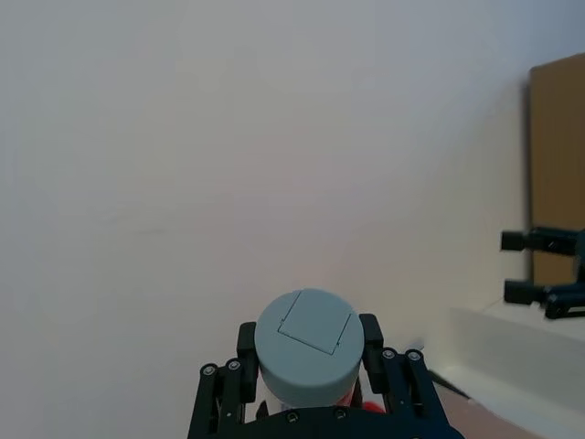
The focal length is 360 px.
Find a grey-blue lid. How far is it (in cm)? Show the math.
Pixel: (309, 331)
Edges: (256, 347), (363, 347)
Size in the image = 363 - 256 = 107 px
Real size ~ 4.9 cm
Depth = focal length * real size / size in the image = 360 * 4.9 / 107 = 16.5 cm
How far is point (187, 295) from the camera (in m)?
0.448
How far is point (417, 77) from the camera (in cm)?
61.3
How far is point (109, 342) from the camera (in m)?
0.403
